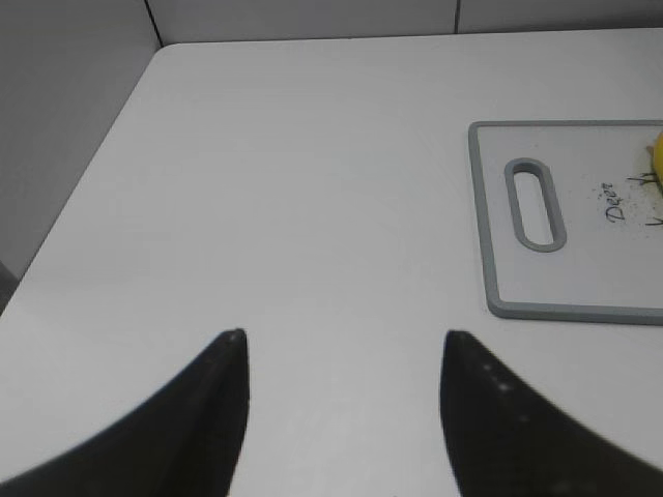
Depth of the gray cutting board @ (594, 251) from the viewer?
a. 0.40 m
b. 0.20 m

a.

